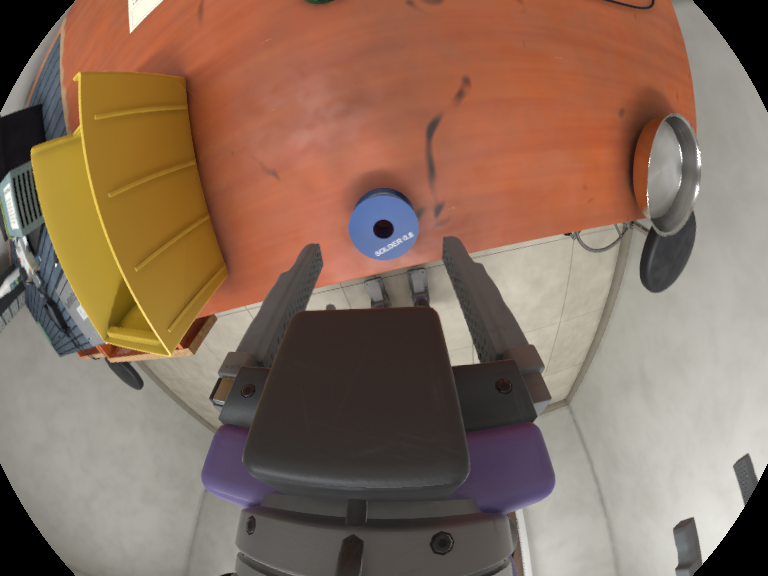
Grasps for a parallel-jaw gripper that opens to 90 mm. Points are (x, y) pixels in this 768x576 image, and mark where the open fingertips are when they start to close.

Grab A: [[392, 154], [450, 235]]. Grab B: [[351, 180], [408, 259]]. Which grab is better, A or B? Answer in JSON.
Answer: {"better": "B", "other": "slips"}

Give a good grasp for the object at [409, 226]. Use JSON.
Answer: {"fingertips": [[339, 219], [428, 223]]}

